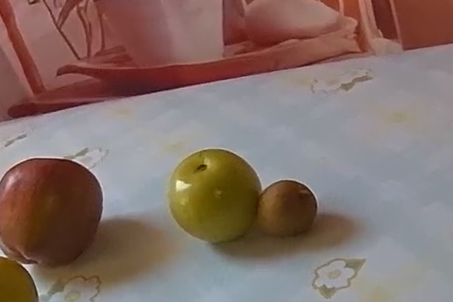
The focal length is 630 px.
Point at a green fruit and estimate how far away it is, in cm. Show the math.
Position in the image: (213, 185)
Opposite edges: (202, 239), (224, 150)
Apparent size = sqrt((224 - 202)**2 + (239 - 150)**2) = 92 px
Real size ~ 4.6 cm
Distance = focal length * real size / apparent size = 630 * 4.6 / 92 = 31.5 cm
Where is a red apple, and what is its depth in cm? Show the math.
Position in the image: (49, 200)
Opposite edges: (47, 158), (47, 264)
Apparent size = 264 - 158 = 106 px
Real size ~ 5.9 cm
Distance = focal length * real size / apparent size = 630 * 5.9 / 106 = 35.1 cm
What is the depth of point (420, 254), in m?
0.26
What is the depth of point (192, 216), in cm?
31.1
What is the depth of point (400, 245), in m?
0.27
